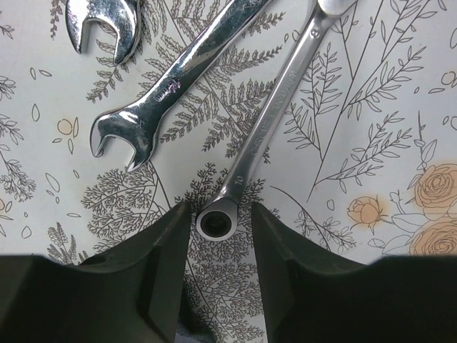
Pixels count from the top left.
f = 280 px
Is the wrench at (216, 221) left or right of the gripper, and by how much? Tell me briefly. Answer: Roughly 0.2 centimetres to the left for the wrench at (216, 221).
